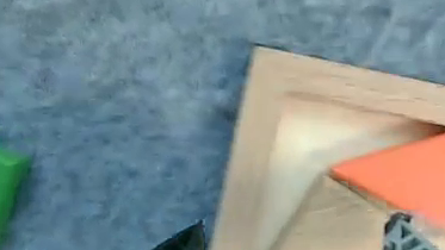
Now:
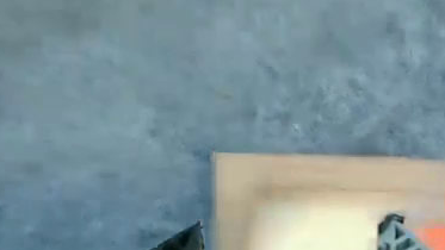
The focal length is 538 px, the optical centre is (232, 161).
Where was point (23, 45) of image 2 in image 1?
out of view
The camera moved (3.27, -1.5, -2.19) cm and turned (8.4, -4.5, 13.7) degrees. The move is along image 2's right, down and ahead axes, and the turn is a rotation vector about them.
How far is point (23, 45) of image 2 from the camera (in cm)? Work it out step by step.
Same point in image 1: out of view, so can't triangulate
Depth by eye ≈ 17.2 cm
